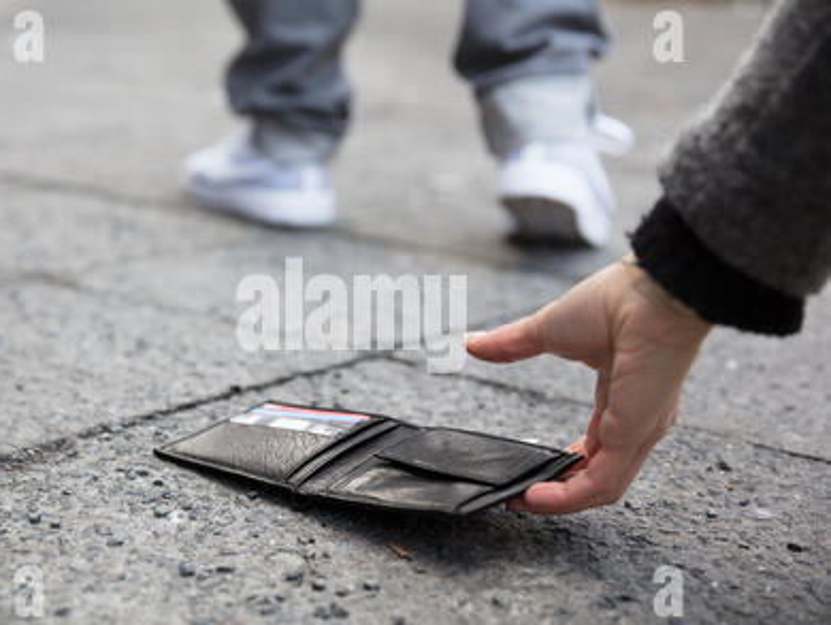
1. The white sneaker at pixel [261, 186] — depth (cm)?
around 180 centimetres
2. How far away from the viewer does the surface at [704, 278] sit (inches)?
around 34 inches
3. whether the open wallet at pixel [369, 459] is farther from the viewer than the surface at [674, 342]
yes
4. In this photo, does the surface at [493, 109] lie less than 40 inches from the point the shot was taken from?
no
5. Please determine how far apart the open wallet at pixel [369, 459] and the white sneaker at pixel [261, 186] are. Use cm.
around 83 centimetres
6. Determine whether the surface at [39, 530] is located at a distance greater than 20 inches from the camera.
yes
